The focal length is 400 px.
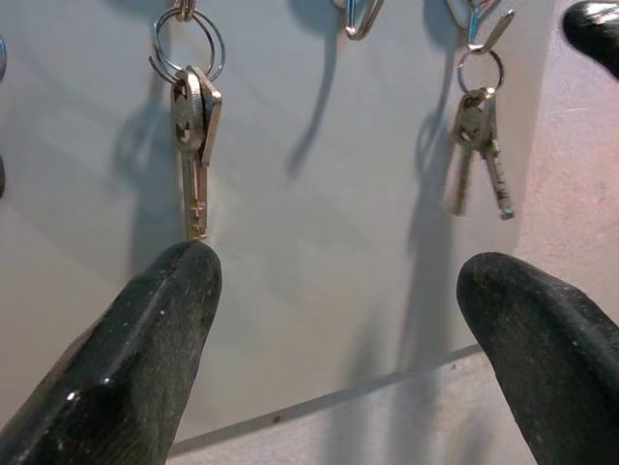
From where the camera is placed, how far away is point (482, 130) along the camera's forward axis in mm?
177

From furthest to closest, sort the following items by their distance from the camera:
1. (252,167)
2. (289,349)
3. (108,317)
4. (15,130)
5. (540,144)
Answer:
(540,144), (289,349), (252,167), (15,130), (108,317)

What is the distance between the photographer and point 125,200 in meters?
0.135

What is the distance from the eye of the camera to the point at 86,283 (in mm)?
135

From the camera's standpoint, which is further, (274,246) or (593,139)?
(593,139)

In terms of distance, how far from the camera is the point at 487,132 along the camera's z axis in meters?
0.177

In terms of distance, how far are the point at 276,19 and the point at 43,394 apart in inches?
5.29

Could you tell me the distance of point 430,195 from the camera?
0.645ft

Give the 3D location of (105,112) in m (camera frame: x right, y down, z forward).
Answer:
(-0.067, -0.038, 0.126)

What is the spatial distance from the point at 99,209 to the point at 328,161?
8.9cm

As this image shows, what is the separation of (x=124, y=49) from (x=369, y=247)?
0.414ft

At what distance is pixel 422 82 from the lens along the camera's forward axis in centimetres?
17.7

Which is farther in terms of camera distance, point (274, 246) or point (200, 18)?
point (274, 246)

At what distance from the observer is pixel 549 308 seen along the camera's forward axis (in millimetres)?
69

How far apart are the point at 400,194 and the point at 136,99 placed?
11.9 cm

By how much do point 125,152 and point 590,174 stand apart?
0.284 metres

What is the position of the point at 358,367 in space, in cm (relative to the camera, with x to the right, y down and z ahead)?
(2.3, 7.2, 20.8)

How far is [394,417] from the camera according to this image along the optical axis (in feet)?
0.764

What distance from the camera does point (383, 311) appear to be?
0.203 m

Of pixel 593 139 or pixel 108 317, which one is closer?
pixel 108 317

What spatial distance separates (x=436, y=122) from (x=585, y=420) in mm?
151

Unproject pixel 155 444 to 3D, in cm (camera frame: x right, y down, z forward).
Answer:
(-2.7, 3.6, 6.6)

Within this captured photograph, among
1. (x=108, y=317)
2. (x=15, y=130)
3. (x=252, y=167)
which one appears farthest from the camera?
(x=252, y=167)
